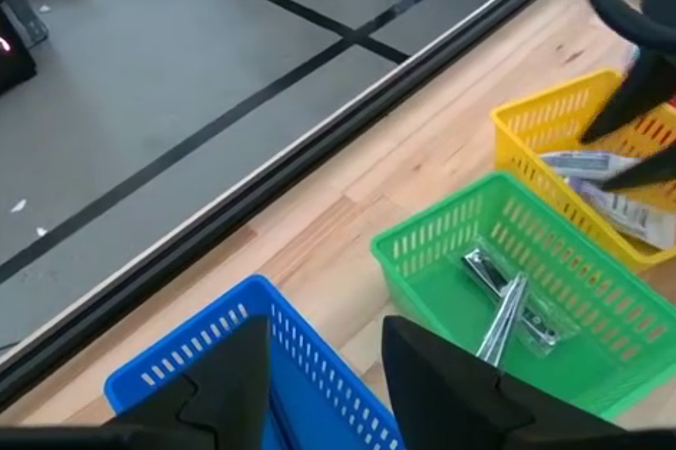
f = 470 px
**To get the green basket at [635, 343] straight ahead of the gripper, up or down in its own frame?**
down

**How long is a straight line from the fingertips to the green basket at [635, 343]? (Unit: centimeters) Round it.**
approximately 25cm

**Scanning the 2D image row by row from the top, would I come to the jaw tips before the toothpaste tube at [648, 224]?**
no

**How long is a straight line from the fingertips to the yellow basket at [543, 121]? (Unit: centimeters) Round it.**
approximately 35cm

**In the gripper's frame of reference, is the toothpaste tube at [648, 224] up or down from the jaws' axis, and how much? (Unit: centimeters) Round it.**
3cm down

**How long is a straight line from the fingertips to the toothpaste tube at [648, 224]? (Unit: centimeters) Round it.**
approximately 33cm

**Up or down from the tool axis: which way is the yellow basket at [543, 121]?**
up

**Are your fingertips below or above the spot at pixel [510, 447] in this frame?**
above

